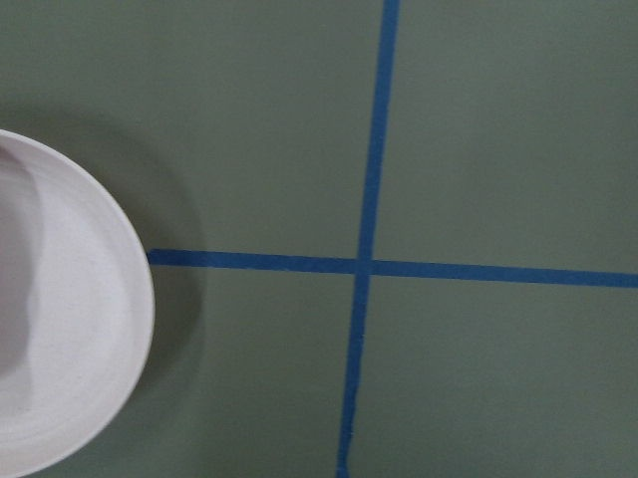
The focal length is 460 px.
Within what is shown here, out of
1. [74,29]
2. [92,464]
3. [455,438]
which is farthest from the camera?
[455,438]

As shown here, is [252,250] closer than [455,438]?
Yes

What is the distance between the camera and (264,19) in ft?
0.898

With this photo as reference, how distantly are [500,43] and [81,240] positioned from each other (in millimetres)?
283

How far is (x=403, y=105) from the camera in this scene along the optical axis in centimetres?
28.8

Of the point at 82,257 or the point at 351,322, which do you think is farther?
the point at 351,322

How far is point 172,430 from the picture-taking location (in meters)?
0.295

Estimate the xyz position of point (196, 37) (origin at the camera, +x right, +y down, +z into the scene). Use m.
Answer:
(-0.072, -0.120, 0.271)

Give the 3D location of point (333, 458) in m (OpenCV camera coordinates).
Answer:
(0.010, 0.147, 0.311)

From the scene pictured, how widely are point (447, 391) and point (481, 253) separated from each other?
3.83 inches

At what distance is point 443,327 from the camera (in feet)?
1.014

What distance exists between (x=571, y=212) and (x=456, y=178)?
0.084 meters

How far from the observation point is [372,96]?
285 mm

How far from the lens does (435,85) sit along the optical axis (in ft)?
0.948

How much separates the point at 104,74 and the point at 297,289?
6.75 inches

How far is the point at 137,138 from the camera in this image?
27.4 centimetres

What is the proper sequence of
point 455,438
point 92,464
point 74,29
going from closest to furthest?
point 74,29
point 92,464
point 455,438

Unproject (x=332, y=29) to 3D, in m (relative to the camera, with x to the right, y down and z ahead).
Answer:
(0.008, -0.128, 0.278)

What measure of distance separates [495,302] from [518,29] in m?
0.176

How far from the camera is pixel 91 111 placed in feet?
0.884

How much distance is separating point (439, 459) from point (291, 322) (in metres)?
0.143

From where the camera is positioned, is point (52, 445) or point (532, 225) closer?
point (52, 445)

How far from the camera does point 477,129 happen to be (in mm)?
295
